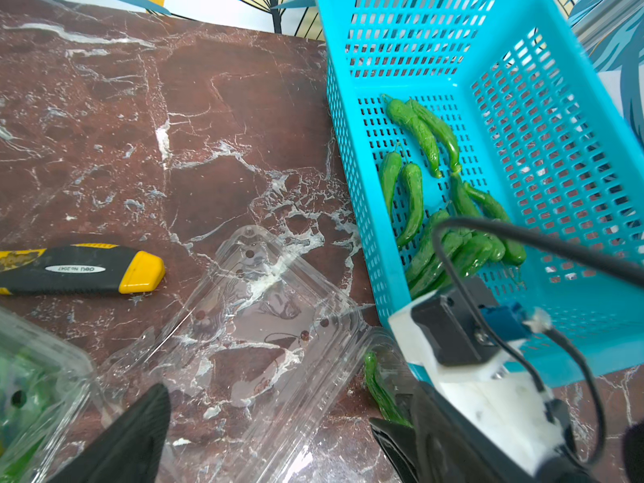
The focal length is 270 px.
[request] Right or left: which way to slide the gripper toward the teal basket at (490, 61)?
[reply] right
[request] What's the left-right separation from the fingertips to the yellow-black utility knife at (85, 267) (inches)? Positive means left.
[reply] 5.9
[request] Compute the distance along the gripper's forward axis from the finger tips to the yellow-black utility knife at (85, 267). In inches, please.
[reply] 4.2
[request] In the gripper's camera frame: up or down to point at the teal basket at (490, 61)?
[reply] up
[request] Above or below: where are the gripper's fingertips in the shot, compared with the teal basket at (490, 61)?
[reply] below
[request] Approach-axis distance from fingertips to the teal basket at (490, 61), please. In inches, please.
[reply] 13.1
